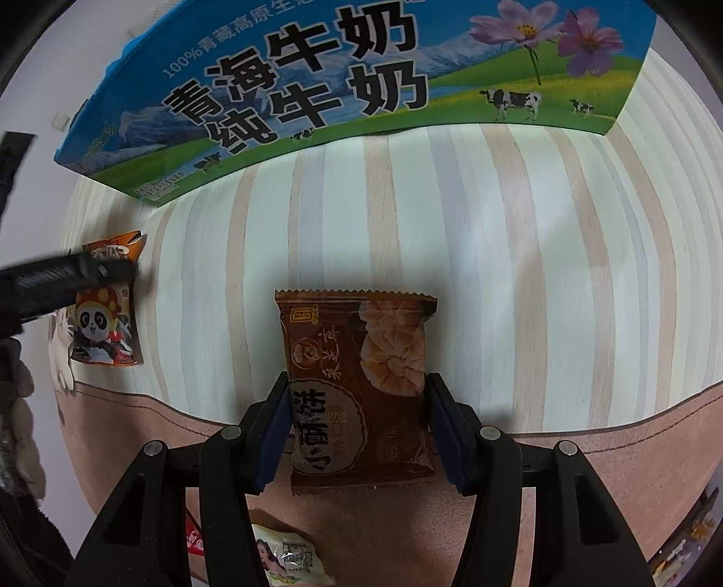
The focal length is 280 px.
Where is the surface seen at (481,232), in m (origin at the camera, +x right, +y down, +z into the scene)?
(0.052, -0.032, 0.109)

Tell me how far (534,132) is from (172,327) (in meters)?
0.238

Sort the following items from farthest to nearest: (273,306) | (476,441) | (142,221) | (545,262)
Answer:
(142,221) > (273,306) > (545,262) > (476,441)

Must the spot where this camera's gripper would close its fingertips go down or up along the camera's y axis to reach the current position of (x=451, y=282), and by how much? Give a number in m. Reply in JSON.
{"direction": "up", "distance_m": 0.046}

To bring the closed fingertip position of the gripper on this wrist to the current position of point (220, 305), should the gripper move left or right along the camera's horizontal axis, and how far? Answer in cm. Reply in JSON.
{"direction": "left", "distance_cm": 7.7}

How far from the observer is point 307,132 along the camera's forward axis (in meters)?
0.124

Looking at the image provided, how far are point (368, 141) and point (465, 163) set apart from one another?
0.051m

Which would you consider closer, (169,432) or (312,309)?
(312,309)

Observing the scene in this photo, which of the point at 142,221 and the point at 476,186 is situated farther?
the point at 142,221

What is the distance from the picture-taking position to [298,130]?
12.1 centimetres

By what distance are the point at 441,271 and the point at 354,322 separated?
1.70 inches

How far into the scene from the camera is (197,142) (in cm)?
11.7

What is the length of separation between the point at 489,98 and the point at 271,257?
5.24 inches

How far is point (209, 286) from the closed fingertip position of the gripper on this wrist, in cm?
10.0

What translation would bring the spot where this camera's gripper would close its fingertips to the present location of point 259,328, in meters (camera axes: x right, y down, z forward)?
(-0.051, -0.025, 0.004)

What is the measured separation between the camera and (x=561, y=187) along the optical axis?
0.314 ft

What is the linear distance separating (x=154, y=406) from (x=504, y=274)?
232 millimetres

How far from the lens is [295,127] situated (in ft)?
0.391

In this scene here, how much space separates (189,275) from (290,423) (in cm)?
11.3

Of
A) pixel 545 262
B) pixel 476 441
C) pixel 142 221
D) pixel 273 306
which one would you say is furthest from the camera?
pixel 142 221

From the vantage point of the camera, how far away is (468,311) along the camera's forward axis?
0.109m

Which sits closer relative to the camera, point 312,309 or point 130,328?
point 312,309

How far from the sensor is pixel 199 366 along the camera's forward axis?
14.2 cm

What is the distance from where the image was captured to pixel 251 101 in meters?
0.096

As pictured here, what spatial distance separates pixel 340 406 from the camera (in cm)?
9.7

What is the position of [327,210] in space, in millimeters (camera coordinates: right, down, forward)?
(-15, -46, 129)

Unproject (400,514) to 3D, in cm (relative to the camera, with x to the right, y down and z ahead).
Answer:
(2.1, 10.7, 11.3)
